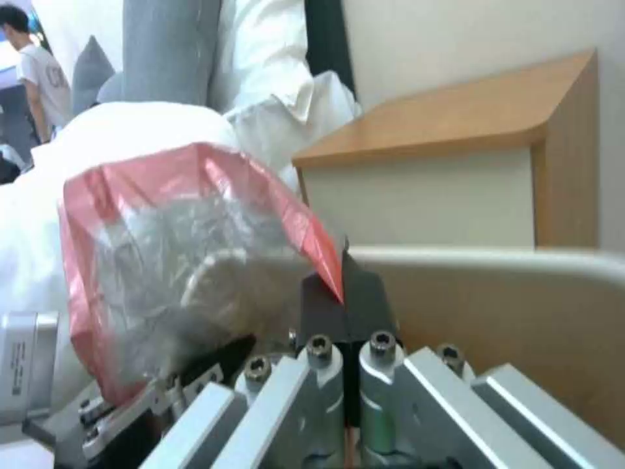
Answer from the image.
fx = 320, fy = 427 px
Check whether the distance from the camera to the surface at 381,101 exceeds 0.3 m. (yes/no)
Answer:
Yes
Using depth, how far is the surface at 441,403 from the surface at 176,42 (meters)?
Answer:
0.719 m
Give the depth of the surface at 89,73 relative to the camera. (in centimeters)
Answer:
111.5 cm
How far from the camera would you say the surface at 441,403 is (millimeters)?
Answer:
68 mm
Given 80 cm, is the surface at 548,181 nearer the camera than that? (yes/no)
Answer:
Yes
